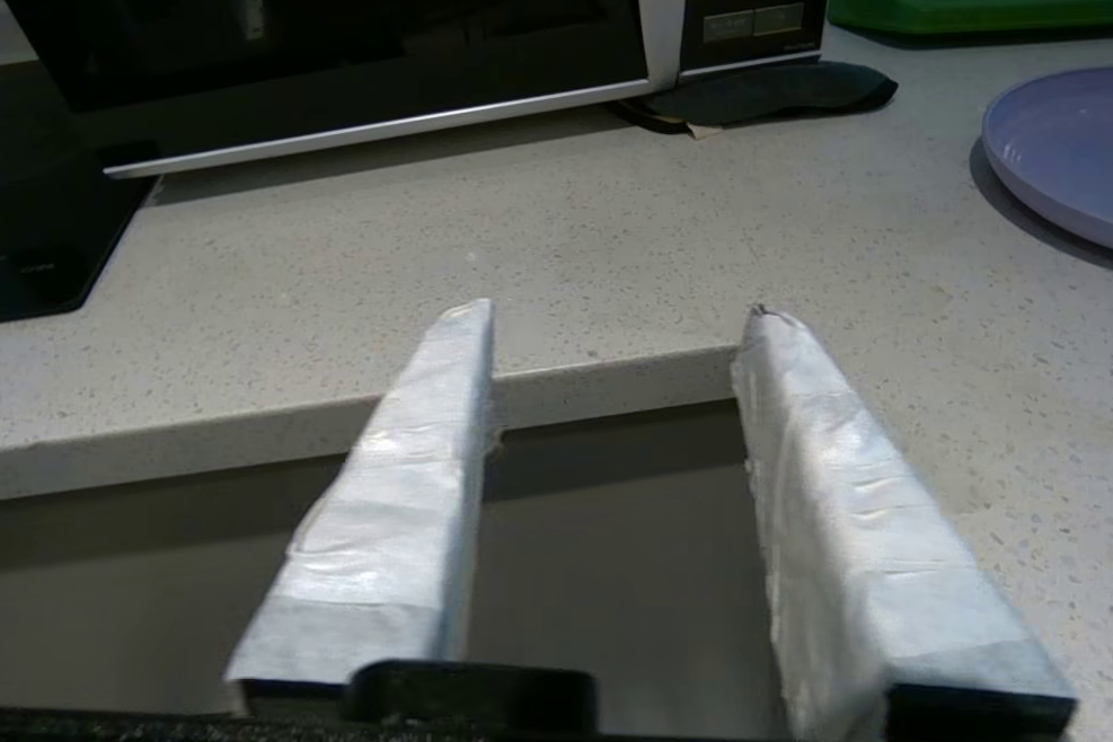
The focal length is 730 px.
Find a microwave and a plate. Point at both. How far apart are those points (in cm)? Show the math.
Microwave: at (224, 60), depth: about 43.4 cm
Plate: at (1102, 175), depth: about 40.5 cm
Difference in the image plane: about 51.2 cm
Depth difference = 43.4 - 40.5 = 2.9 cm
Distance = sqrt(difference in the image plane^2 + depth difference^2) = sqrt(51.2^2 + 2.9^2) = 51.3 cm
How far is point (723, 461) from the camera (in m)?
0.388
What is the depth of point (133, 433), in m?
0.357
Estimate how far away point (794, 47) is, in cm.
47.9
